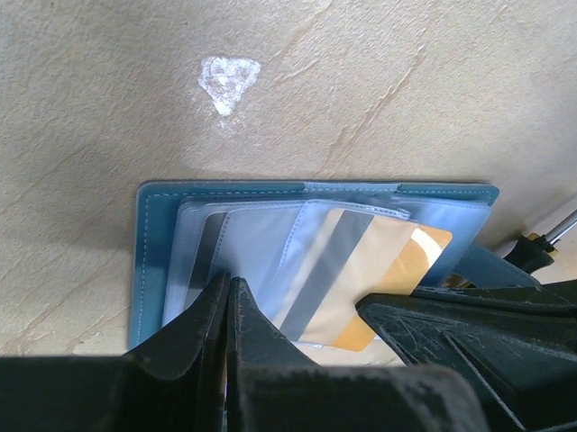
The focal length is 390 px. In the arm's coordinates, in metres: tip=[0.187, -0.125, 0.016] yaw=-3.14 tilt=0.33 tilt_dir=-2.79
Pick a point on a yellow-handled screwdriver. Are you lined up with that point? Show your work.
Yellow-handled screwdriver: at (574, 220)
Where the gripper would land: (221, 259)
Offset right in the image ≈ 0.218 m
Offset up in the image ≈ -0.035 m (measured in the arm's xy plane; from this camera angle, the point appears above the landing spot)
Image right, in the arm's axes = (cos(yaw), sin(yaw)) = (cos(-3.14), sin(-3.14)) = (-1.000, -0.002)
Image up, in the arm's axes = (-sin(yaw), cos(yaw)) = (0.002, -1.000)
Move = offset right × image right + offset up × image up = 0.218 × (-1.000, -0.002) + (-0.035) × (0.002, -1.000) = (-0.218, 0.035) m
Goal = tip + move = (0.187, -0.125) + (-0.218, 0.035) = (-0.031, -0.090) m
Length of the move = √((-0.218)² + 0.035²) = 0.221 m
Lined up (within 0.02 m)? 0.221 ≥ 0.02, so no
